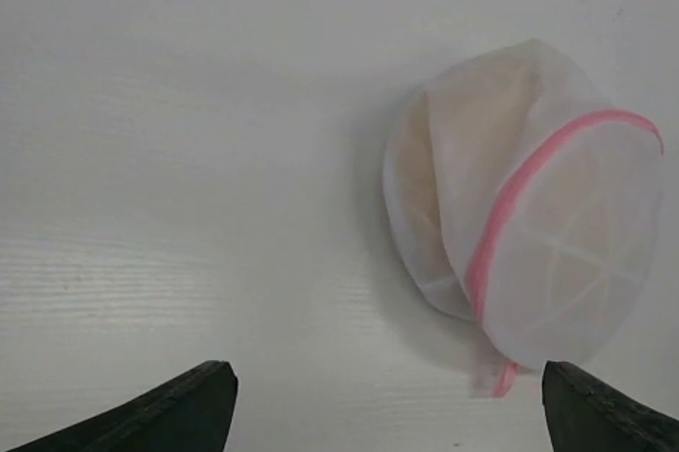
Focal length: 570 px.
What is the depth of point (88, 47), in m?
0.312
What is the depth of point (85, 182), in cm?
30.8
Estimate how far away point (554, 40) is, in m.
0.419
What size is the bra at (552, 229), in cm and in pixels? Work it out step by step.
Real size ≈ 18.6 cm
Edges: (440, 74), (621, 324)
Size in the image = sqrt((621 - 440)^2 + (324 - 74)^2) = 309 px
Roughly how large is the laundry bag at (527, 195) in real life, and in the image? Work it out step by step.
Real size ≈ 18.3 cm
Edges: (441, 75), (620, 324)
Size in the image = sqrt((620 - 441)^2 + (324 - 75)^2) = 307 px
